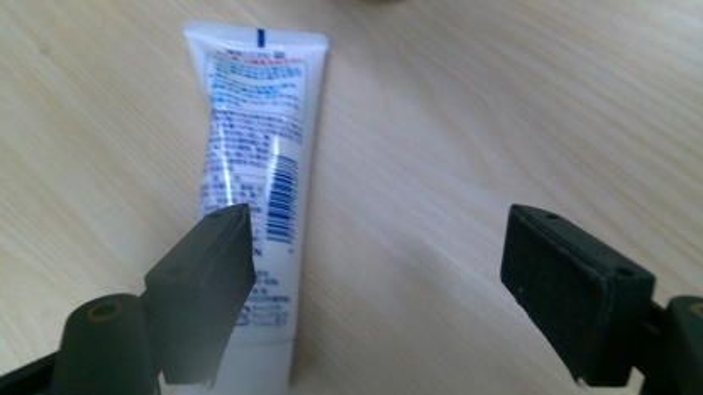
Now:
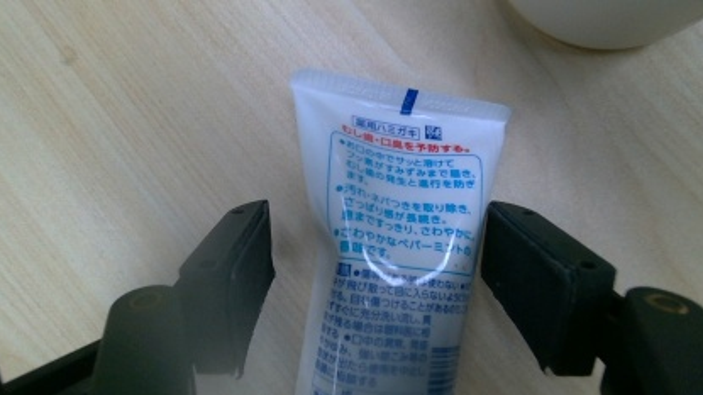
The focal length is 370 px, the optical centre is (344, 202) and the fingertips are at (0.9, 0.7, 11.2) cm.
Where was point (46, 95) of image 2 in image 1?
[29, 75]
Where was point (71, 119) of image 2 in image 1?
[47, 87]
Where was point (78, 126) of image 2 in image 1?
[52, 91]
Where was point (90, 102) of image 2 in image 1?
[60, 75]
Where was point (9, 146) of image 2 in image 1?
[3, 111]
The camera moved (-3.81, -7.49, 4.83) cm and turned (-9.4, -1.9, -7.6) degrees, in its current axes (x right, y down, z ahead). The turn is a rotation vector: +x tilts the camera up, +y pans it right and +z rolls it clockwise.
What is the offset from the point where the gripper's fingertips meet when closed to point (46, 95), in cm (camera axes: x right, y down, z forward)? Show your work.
In image 1: (29, 75)
Lens distortion: small
Corrected for the turn = (29, 75) rotated by (9.4, 1.9, 7.6) degrees = (49, -36)
Disparity in y = -36 - 95 = -131 px
Pixels from centre = -36 - 202 = -238 px
Depth = (focal length × move down - pixels from centre × move ahead) / disparity = (370 × (-7.49) - (-238) × 4.83) / (-131) = (-2771.3 - (-1149.54)) / (-131) = -1621.76 / (-131) = 12.4 cm
Right of the camera = (x - centre x) × depth / focal length = (46 - 344) × 12.4 / 370 = -10.0 cm
Down from the camera = (y - centre y) × depth / focal length = (95 - 202) × 12.4 / 370 = -3.6 cm
From the fingertips = (right, down, depth) - fingertips = (-10.0, -3.6, 12.4) - (0.9, 0.7, 11.2) = (-10.9, -4.3, 1.2) cm
Between the fingers? no
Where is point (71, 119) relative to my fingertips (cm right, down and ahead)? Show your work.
In image 1: (47, 87)
Lens distortion: small
Corrected for the turn = (47, 87) rotated by (9.4, 1.9, 7.6) degrees = (68, -20)
Disparity in y = -20 - 119 = -139 px
Pixels from centre = -20 - 202 = -222 px
Depth = (focal length × move down - pixels from centre × move ahead) / disparity = (370 × (-7.49) - (-222) × 4.83) / (-139) = (-2771.3 - (-1072.26)) / (-139) = -1699.04 / (-139) = 12.2 cm
Right of the camera = (x - centre x) × depth / focal length = (71 - 344) × 12.2 / 370 = -9.0 cm
Down from the camera = (y - centre y) × depth / focal length = (119 - 202) × 12.2 / 370 = -2.7 cm
From the fingertips = (right, down, depth) - fingertips = (-9.0, -2.7, 12.2) - (0.9, 0.7, 11.2) = (-9.9, -3.4, 1.0) cm
Between the fingers? no
